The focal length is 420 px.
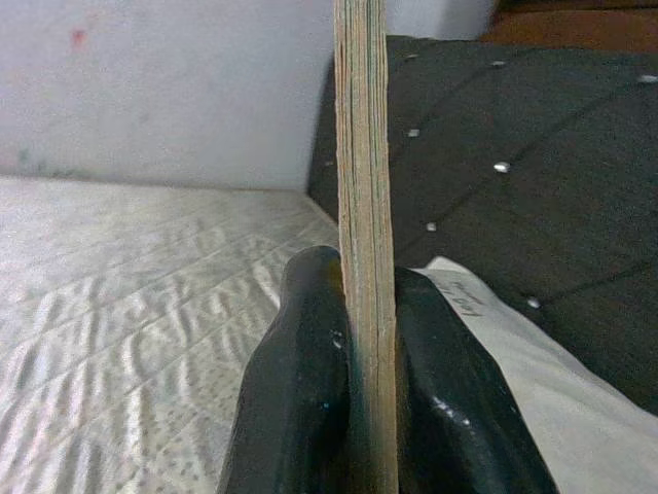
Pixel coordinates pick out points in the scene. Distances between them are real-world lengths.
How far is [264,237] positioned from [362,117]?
1.064 m

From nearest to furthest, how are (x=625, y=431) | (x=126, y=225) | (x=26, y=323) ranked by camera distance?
(x=625, y=431), (x=26, y=323), (x=126, y=225)

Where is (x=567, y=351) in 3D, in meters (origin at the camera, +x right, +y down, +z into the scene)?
(0.342, 0.154, 0.606)

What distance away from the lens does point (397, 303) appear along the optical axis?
0.072 meters

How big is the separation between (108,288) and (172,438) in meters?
0.373

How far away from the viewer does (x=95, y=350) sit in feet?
2.103

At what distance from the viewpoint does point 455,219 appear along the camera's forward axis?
845mm

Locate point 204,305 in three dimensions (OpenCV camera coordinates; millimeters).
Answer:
(-244, 115, 806)

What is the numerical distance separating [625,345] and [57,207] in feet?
3.951

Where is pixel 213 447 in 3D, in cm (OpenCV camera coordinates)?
(-15.0, 25.7, 53.4)

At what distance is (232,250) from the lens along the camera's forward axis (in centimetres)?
102.1

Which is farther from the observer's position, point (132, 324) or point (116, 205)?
point (116, 205)

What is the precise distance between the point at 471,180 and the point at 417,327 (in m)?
0.798

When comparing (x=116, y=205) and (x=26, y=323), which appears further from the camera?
(x=116, y=205)

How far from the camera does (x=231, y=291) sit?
0.865 m

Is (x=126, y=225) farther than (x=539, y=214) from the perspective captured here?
Yes

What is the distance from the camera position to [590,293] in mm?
605

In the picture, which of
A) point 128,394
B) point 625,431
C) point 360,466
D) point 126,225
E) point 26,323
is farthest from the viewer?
point 126,225

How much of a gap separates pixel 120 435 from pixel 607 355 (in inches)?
25.86

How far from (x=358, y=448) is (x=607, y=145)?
0.670 metres

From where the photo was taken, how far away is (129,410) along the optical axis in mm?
557

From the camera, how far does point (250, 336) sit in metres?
0.752

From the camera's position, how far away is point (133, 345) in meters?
0.669
